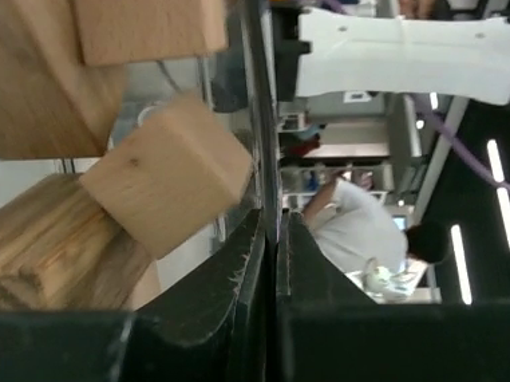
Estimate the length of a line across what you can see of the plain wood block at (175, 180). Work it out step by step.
True span ≈ 3.1 cm
Edge pixels: (132, 132), (212, 221)
Apparent span = sqrt((212 - 132)^2 + (221 - 132)^2) = 120 px
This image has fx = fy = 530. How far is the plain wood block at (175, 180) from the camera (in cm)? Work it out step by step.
Distance = focal length * true span / apparent span = 530 * 3.1 / 120 = 13.7 cm
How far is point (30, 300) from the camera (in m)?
0.116
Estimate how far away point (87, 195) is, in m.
0.144
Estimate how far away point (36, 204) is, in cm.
14.4
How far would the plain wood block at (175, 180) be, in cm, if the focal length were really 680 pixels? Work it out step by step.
Distance = focal length * true span / apparent span = 680 * 3.1 / 120 = 17.6 cm
